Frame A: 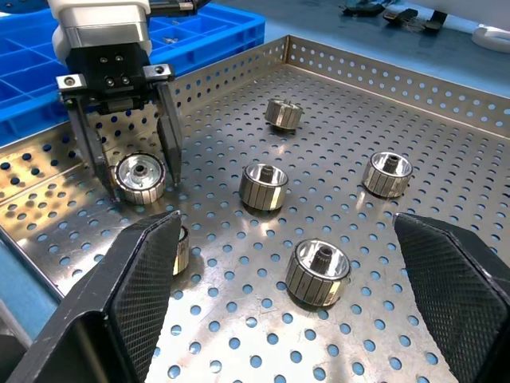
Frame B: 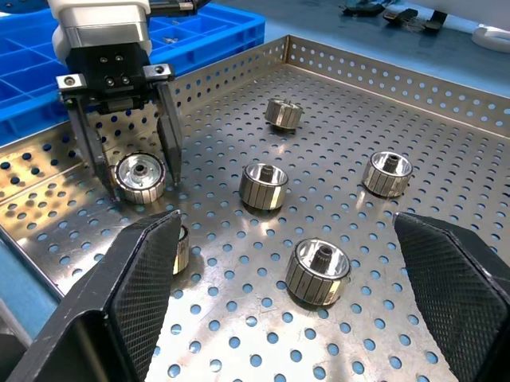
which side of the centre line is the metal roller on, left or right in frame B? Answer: Right
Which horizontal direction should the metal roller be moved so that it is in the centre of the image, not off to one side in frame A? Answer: Left
